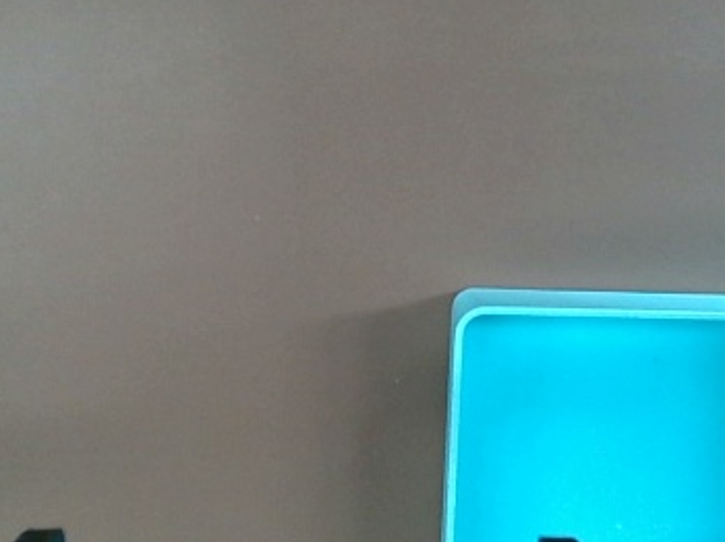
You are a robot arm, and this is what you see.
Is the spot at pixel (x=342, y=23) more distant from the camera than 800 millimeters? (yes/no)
no
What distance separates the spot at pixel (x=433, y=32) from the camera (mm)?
471 millimeters
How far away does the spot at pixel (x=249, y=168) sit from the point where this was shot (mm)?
484 millimeters
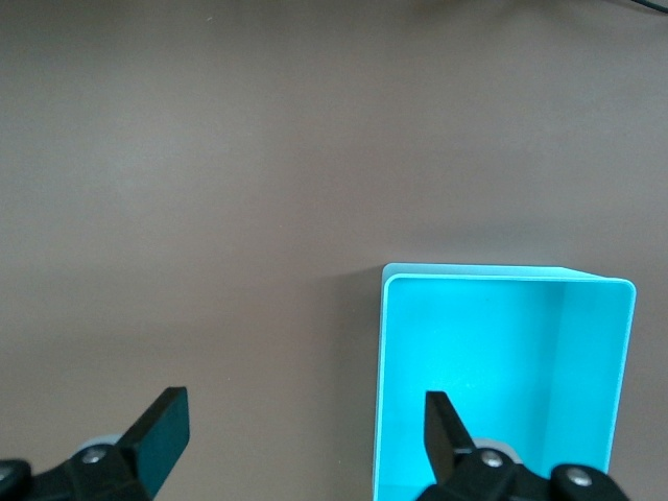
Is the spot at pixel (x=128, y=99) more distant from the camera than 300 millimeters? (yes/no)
yes
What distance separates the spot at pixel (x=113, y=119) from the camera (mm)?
455 millimeters
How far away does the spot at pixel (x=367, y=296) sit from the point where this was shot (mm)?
487 millimeters
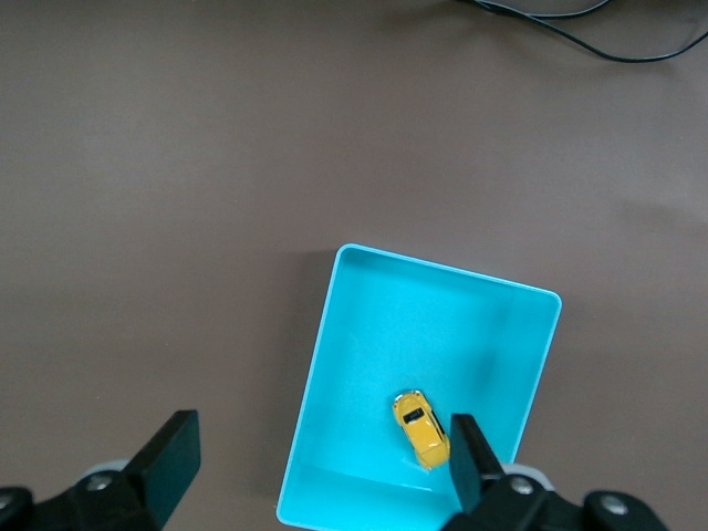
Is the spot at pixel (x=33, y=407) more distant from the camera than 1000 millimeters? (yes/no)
no
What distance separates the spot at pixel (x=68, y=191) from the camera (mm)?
523 millimeters
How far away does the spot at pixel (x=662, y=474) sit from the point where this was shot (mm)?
577 millimeters
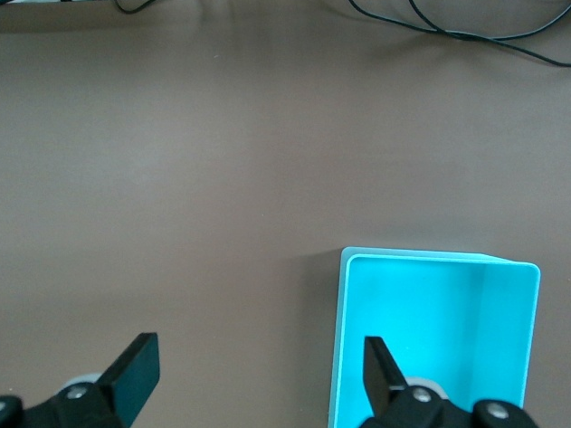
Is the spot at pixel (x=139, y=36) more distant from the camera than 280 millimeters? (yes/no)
yes
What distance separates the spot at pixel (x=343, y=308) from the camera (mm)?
443 millimeters
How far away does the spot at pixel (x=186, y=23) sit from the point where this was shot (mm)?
501 millimeters
